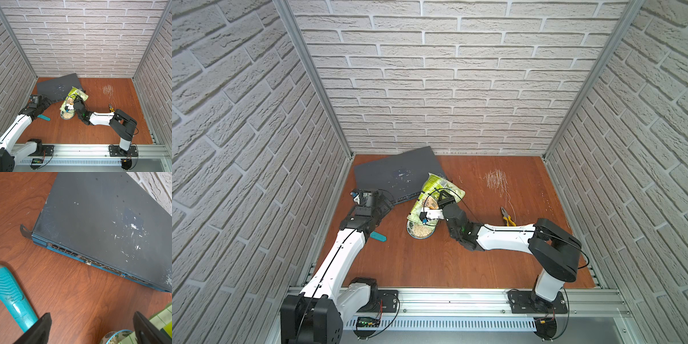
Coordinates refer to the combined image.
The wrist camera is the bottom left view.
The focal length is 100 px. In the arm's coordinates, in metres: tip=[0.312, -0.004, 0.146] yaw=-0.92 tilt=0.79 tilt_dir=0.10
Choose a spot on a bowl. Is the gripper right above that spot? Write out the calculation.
Bowl: pixel (116, 333)
Going straight down, the gripper lands at: (64, 295)
Offset right in the picture ≈ 0.099 m
Offset up in the picture ≈ -0.071 m
Picture right, in the arm's axes = (cos(yaw), sin(yaw)) = (cos(-0.92), sin(-0.92)) = (0.606, -0.796)
Picture up, in the arm's axes = (-sin(yaw), cos(yaw)) = (0.796, 0.606)
Move = offset right * picture right + offset up * picture up = 0.099 * (0.606, -0.796) + (-0.071) * (0.796, 0.606) = (0.003, -0.122) m
Goal = tip + move = (0.312, -0.004) + (0.003, -0.122) = (0.315, -0.126) m
Distance to move = sqrt(0.003^2 + (-0.122)^2) = 0.122 m
Lined up (within 0.02 m)? 0.122 >= 0.02, so no
